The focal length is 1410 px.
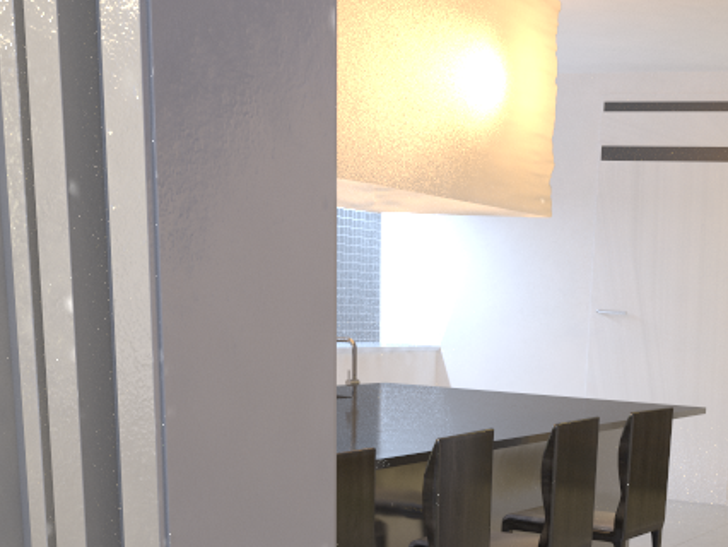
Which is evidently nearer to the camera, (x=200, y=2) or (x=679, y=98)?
(x=200, y=2)

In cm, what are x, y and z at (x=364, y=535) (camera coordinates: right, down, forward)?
(0, 28, 159)

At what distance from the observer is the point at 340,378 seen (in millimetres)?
4305

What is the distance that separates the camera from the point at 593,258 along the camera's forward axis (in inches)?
180

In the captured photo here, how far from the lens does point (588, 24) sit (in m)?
3.84

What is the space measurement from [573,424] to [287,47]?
55.8 inches

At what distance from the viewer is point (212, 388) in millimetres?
688

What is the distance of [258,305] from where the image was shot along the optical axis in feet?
2.37

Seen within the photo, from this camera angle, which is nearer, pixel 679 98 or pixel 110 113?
pixel 110 113

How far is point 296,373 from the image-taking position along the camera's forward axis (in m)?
0.75

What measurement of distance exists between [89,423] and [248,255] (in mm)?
109

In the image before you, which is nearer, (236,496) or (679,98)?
(236,496)

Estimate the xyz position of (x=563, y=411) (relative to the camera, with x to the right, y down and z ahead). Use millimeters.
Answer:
(391, 259, 2872)

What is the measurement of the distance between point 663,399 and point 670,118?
0.80 meters

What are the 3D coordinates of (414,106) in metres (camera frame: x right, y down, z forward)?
(0.09, -0.27, 2.69)

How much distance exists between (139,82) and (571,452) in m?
1.52

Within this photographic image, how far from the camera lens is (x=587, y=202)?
15.1ft

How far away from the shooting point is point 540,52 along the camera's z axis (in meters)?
3.16

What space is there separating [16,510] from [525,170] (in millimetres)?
2406

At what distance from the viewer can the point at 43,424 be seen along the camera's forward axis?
692 millimetres

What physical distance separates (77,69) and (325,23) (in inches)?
5.6
